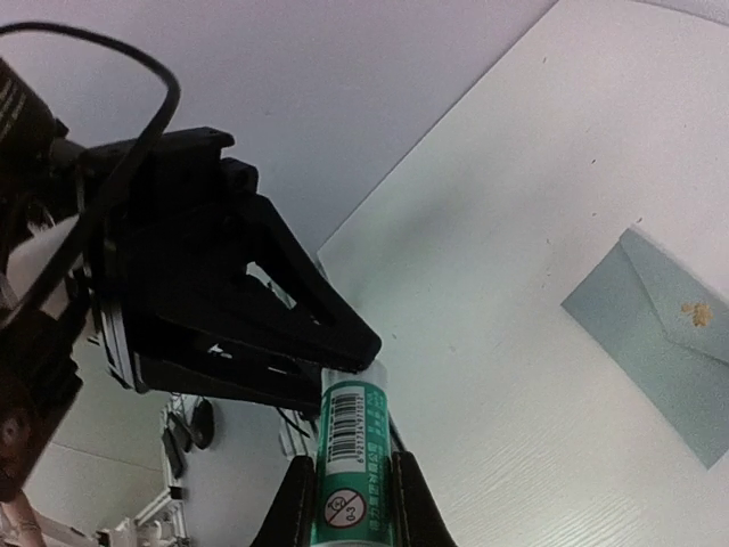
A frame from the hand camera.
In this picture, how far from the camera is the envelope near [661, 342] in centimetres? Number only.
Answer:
27.4
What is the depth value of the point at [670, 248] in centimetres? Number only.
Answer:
29.7
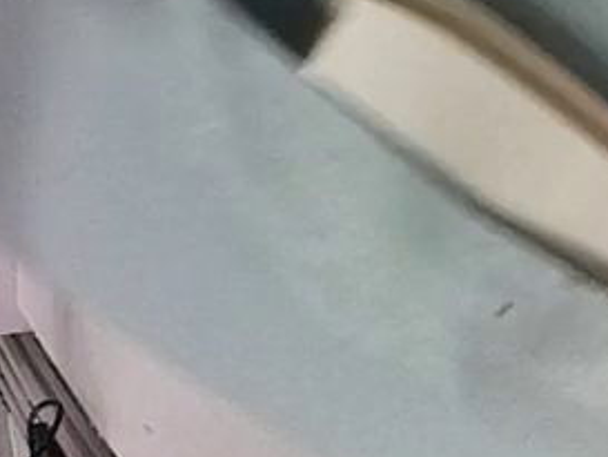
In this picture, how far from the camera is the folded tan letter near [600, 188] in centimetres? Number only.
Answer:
14.9
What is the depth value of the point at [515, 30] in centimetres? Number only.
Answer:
16.8
